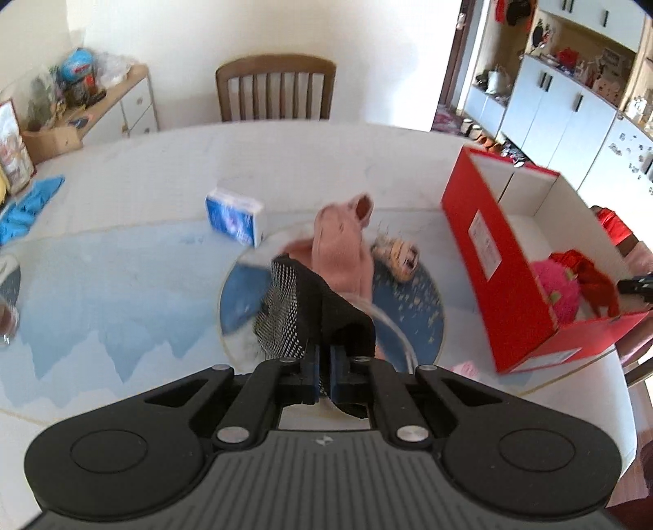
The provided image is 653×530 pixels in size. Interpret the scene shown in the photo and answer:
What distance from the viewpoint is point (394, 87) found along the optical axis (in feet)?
3.806

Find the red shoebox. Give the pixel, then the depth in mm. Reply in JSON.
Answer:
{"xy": [490, 261], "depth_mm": 305}

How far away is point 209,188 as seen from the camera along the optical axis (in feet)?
1.426

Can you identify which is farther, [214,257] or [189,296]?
[214,257]

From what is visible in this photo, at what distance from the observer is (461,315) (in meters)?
0.326

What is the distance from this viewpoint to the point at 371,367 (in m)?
0.095

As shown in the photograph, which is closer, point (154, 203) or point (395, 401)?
point (395, 401)

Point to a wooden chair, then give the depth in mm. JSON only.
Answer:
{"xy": [276, 90], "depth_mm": 1046}

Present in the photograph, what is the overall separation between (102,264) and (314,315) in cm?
35.5

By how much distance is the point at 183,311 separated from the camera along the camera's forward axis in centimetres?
30.4

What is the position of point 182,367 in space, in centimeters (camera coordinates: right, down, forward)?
(-13.8, 9.3, 26.6)

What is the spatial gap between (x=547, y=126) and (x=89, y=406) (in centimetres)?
271.9

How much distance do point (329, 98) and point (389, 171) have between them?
2.518ft

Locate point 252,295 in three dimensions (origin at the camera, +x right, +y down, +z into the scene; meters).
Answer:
(-0.077, 0.026, 0.325)

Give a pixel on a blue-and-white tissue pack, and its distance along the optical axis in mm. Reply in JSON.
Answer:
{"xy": [235, 218], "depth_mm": 344}

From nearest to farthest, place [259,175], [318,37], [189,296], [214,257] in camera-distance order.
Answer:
[189,296], [214,257], [259,175], [318,37]

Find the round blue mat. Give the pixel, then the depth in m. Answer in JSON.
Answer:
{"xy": [425, 302], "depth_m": 0.335}

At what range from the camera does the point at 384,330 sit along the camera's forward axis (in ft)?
1.011

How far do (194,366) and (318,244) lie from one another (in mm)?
176

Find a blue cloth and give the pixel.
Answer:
(29, 204)

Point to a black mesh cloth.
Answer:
[302, 306]

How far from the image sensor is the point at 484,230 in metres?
0.316

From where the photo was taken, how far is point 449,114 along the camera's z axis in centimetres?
267.9
